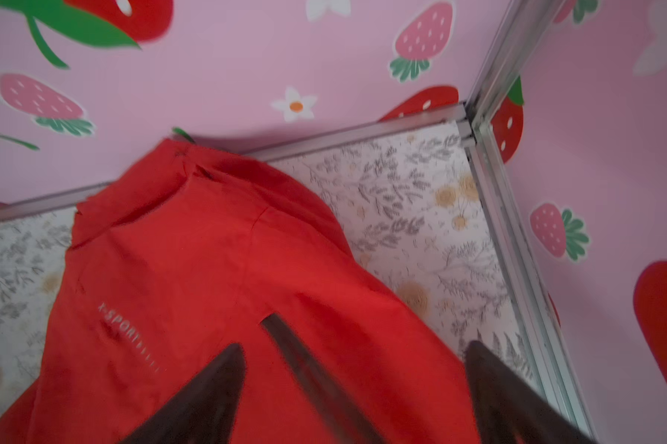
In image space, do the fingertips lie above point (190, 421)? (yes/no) Yes.
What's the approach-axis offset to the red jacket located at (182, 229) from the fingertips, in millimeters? The red jacket located at (182, 229) is 199mm ahead.
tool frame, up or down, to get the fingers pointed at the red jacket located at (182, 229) It's down in the gripper's frame.
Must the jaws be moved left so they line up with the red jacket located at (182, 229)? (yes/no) yes
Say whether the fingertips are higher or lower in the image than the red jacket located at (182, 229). In the image, the fingertips appear lower than the red jacket located at (182, 229).
